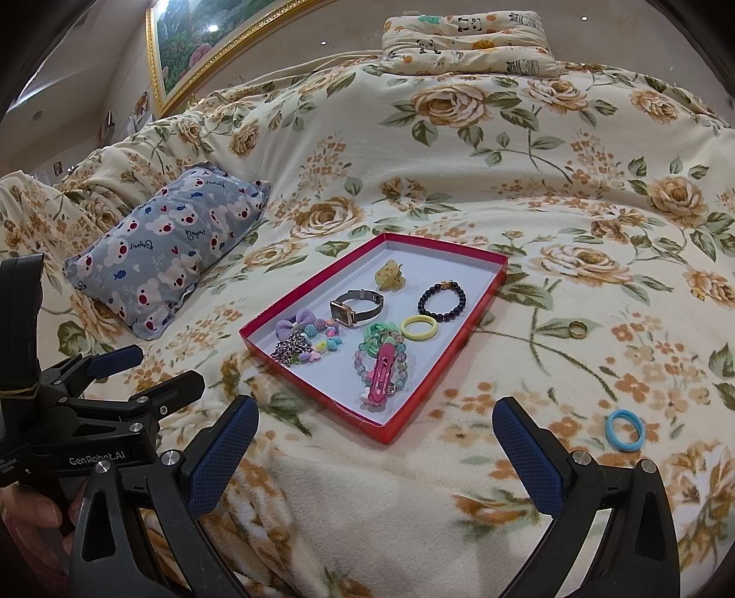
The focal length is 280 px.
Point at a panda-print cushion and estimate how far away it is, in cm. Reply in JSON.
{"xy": [149, 262], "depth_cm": 46.3}
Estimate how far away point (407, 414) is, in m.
0.205
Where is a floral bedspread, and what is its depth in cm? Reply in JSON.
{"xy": [522, 173], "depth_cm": 47.8}
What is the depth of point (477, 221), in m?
0.474
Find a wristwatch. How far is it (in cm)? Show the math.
Pixel: (343, 312)
Edge pixels: (331, 316), (381, 295)
Span in the image = sqrt((381 - 331)^2 + (316 - 295)^2) = 54 px
Actual span ≈ 6.7 cm
Distance from the camera = focal length * actual span / span in the image = 280 * 6.7 / 54 = 34.7 cm
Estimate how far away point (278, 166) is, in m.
0.691
